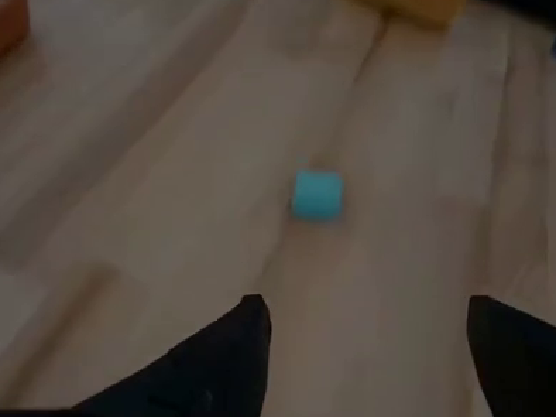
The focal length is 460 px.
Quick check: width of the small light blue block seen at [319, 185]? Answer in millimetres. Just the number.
31
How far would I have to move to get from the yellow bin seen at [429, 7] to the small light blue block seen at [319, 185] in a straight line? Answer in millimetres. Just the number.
286
